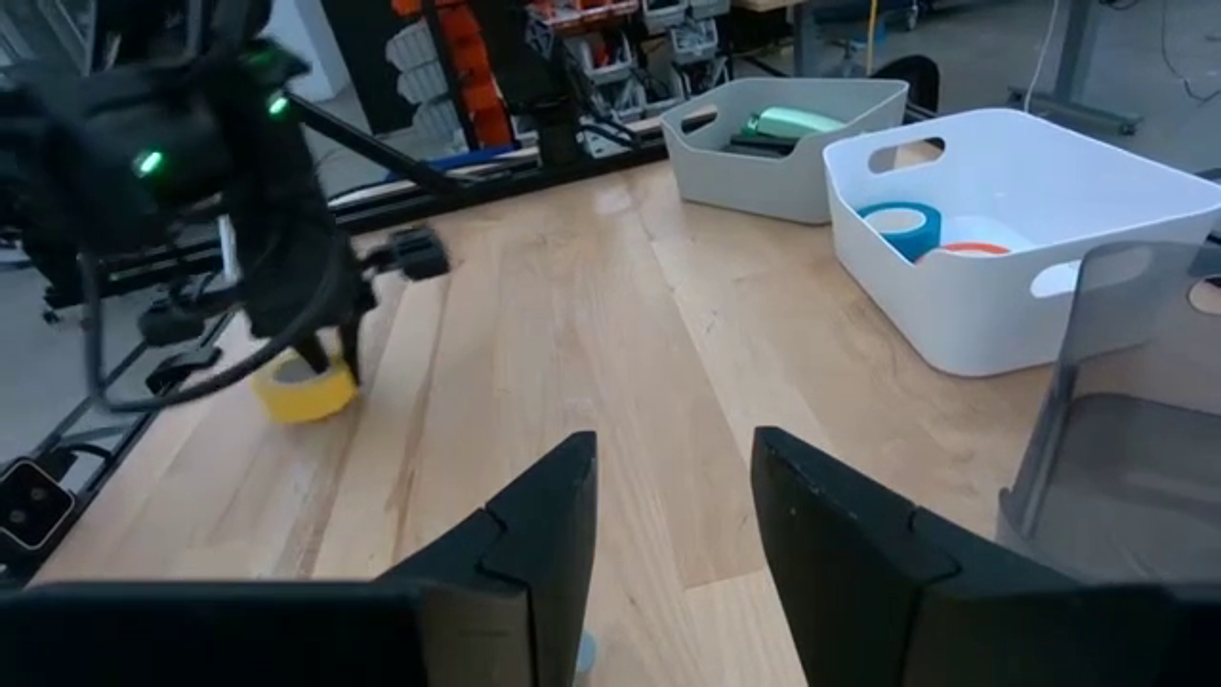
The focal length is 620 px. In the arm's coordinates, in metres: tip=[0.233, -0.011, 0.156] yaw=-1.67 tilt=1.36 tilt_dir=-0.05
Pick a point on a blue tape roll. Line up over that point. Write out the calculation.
Blue tape roll: pixel (905, 222)
Where the gripper would land: below the image
Error right in the image ≈ 0.175 m
Error up in the image ≈ 0.334 m
Image right, in the arm's axes = (cos(yaw), sin(yaw)) = (cos(-1.67), sin(-1.67)) = (-0.099, -0.995)
Image up, in the arm's axes = (-sin(yaw), cos(yaw)) = (0.995, -0.099)
Move = error right · image right + error up · image up = 0.175 · (-0.099, -0.995) + 0.334 · (0.995, -0.099) = (0.315, -0.207) m
Target = tip + move = (0.233, -0.011) + (0.315, -0.207) = (0.548, -0.218) m
Distance to move = √(0.315² + (-0.207)²) = 0.377 m
Lined up already (within 0.02 m)? 0.377 ≥ 0.02, so no
